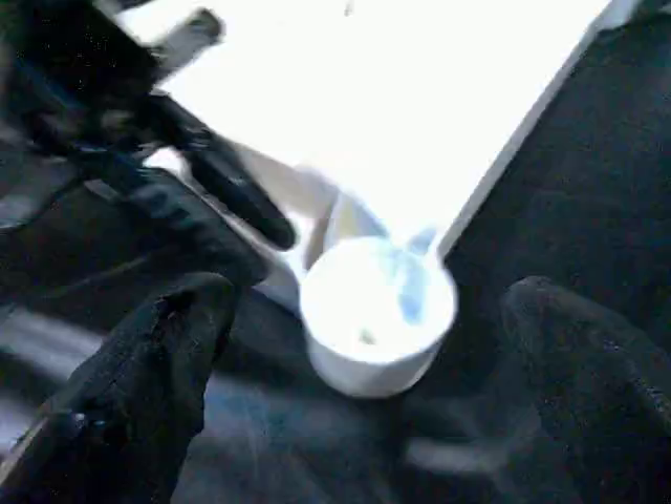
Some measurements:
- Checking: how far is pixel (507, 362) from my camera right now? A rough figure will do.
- Its depth is about 204 millimetres.
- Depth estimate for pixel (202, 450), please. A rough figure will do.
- Pixel (202, 450) sits about 179 millimetres away.
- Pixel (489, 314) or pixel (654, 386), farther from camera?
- I think pixel (489, 314).
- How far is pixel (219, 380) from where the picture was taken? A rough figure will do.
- Pixel (219, 380) sits about 199 millimetres away.
